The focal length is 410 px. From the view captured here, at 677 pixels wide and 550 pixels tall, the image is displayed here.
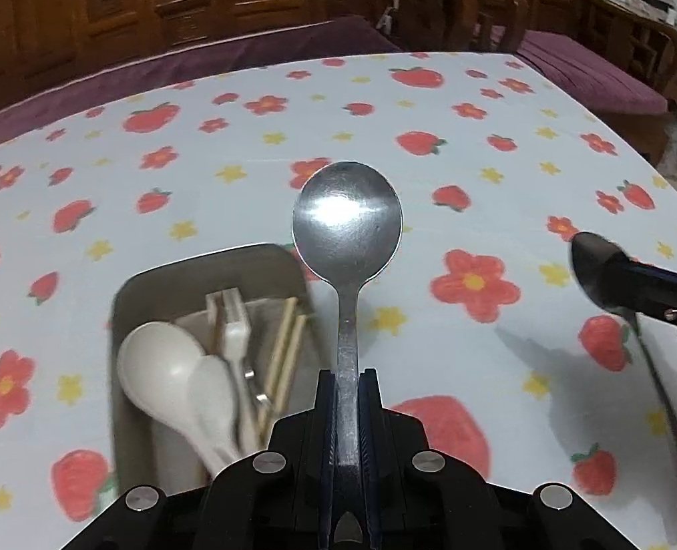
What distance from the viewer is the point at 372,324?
28.1 centimetres

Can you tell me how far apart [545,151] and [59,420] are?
0.546m

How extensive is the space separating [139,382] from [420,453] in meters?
0.190

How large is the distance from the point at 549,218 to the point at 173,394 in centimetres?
34.9

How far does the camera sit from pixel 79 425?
22.6 cm

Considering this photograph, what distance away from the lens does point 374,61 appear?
1.945 feet

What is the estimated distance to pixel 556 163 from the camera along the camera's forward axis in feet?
1.360

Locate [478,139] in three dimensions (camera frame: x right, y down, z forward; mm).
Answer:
(162, -158, 440)

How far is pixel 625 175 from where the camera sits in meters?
0.410

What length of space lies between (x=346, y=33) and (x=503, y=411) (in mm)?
1069

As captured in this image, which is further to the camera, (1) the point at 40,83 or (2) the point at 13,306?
(1) the point at 40,83

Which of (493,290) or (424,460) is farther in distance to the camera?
(493,290)

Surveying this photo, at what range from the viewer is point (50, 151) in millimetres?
459

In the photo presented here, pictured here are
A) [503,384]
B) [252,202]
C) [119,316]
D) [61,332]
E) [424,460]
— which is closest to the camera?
[424,460]

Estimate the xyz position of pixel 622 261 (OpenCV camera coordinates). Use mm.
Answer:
(126, -6, 151)

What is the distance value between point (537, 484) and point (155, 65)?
1157 millimetres

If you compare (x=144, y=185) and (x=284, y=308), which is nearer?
(x=284, y=308)

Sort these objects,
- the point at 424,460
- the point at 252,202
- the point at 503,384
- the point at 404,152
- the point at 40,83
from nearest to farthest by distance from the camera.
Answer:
the point at 424,460
the point at 503,384
the point at 252,202
the point at 404,152
the point at 40,83

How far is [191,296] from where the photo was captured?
266 mm

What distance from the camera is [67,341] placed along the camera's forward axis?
26.9 cm

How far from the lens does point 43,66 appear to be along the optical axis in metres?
0.903

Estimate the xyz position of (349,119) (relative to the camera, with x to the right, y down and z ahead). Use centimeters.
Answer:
(1.2, -18.4, 46.1)

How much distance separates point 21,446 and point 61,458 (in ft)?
0.134
